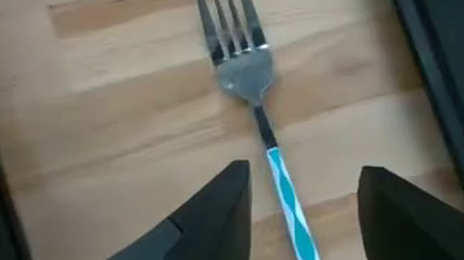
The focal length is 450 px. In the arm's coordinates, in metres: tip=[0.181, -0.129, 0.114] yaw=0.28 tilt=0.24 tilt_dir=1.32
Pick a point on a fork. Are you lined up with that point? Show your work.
Fork: pixel (241, 70)
Where the gripper would land: (257, 108)
Error right in the picture ≈ -0.008 m
Error up in the picture ≈ 0.020 m
Picture right, in the arm's axes = (cos(yaw), sin(yaw)) = (cos(0.28), sin(0.28)) = (0.961, 0.276)
Picture up, in the arm's axes = (-sin(yaw), cos(yaw)) = (-0.276, 0.961)
Move = error right × picture right + error up × picture up = -0.008 × (0.961, 0.276) + 0.020 × (-0.276, 0.961) = (-0.013, 0.017) m
Target = tip + move = (0.181, -0.129) + (-0.013, 0.017) = (0.168, -0.112) m
Distance to move = √((-0.013)² + 0.017²) = 0.021 m
Lined up (within 0.02 m)? 0.021 ≥ 0.02, so no
